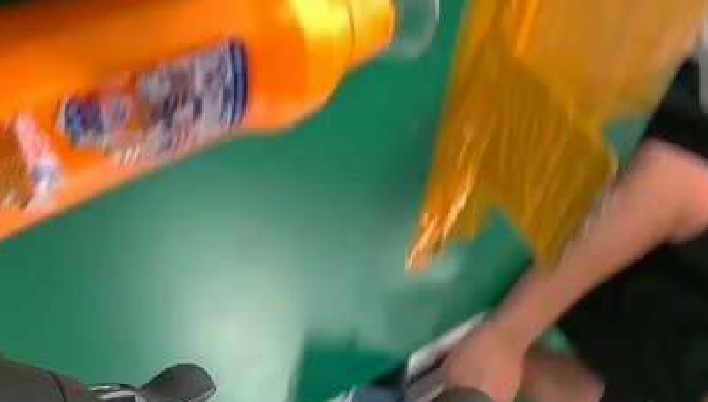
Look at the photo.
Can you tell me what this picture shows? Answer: A blurry close view of an orange labelled bottle and a crinkly yellow-orange plastic piece above a green surface, with a person's arm at the right.
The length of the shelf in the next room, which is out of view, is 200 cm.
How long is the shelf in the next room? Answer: 200 cm
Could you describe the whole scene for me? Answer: A shiny green surface fills the background, with a bright orange labelled bottle at the upper left and translucent yellow-orange plastic hanging at the upper right. A person in dark clothing reaches in from the right, with a hand near something pale and dark blue at the bottom. Dark gripper parts show along the bottom edge, and the picture is blurred.
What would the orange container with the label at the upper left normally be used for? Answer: Holding a liquid product
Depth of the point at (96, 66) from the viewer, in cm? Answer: 30.1 cm
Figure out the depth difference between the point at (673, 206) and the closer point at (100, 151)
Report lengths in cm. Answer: 51.2 cm
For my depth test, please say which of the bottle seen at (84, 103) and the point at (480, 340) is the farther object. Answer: the point at (480, 340)
